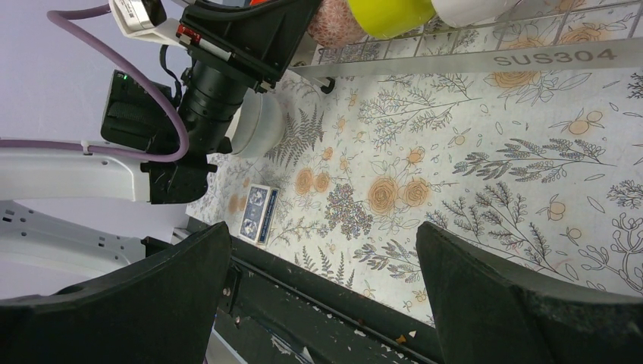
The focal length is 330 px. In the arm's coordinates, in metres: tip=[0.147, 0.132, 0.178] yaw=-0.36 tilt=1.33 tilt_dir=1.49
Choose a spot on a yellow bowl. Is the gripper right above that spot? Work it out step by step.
Yellow bowl: at (387, 18)
Going straight down, the gripper lands at: (491, 255)
Error right in the picture ≈ -0.014 m
Error up in the picture ≈ 0.187 m
Picture right, in the arm's axes = (cos(yaw), sin(yaw)) = (cos(-0.36), sin(-0.36)) = (0.936, -0.352)
Picture up, in the arm's axes = (-sin(yaw), cos(yaw)) = (0.352, 0.936)
Move = error right × picture right + error up × picture up = -0.014 × (0.936, -0.352) + 0.187 × (0.352, 0.936) = (0.053, 0.180) m
New position = tip + move = (0.147, 0.132) + (0.053, 0.180) = (0.200, 0.312) m
Length of the move = √(0.053² + 0.180²) = 0.188 m
Lined up (within 0.02 m)? 0.188 ≥ 0.02, so no
